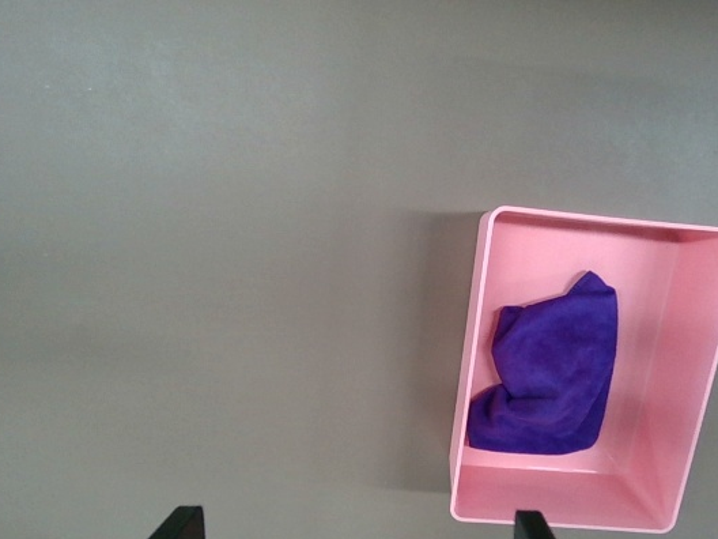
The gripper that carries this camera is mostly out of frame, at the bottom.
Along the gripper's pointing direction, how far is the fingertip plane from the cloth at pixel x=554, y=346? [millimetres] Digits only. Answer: 409
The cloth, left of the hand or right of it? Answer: right
